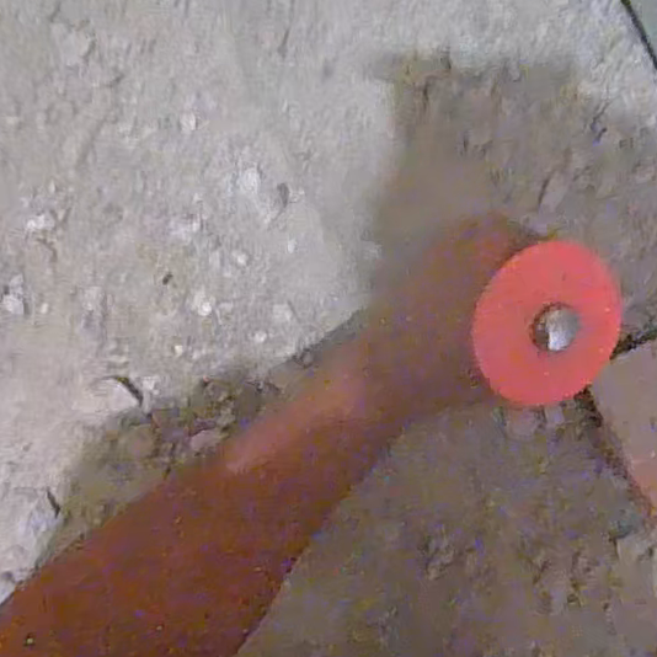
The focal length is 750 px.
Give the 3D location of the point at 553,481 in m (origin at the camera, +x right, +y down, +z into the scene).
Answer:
(0.144, 0.098, 0.472)

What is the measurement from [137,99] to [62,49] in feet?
0.190

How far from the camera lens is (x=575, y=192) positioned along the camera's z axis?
48.4cm

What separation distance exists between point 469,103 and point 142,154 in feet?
0.705

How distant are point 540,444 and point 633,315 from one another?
0.340 ft

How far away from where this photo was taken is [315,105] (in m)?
0.499

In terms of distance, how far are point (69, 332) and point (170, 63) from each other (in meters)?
0.182

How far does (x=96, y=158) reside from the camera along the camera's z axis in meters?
0.488

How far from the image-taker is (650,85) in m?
0.479

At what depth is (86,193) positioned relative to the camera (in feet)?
1.591

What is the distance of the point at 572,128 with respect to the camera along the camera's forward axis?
19.12 inches

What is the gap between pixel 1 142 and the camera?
48.8 cm

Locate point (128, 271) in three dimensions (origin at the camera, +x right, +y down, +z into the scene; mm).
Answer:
(-124, -36, 480)

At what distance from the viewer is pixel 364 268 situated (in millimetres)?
490

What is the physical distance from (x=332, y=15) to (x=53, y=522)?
14.52 inches

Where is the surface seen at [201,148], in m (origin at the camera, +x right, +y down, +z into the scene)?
(-0.080, -0.115, 0.482)

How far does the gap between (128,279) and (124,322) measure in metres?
0.027

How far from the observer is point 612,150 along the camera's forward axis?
48.3cm
